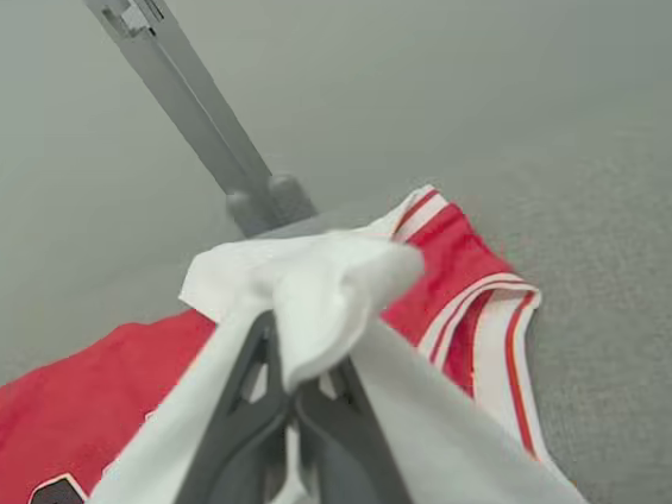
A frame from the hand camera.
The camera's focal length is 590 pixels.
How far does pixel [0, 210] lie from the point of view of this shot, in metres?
0.800 m, roughly.
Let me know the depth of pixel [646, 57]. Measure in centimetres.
I'd estimate 64.9 cm.
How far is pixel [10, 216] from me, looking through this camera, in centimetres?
Close to 80.9 cm.
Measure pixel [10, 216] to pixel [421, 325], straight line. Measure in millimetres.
It's about 741 mm.
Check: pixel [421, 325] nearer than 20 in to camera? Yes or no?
yes
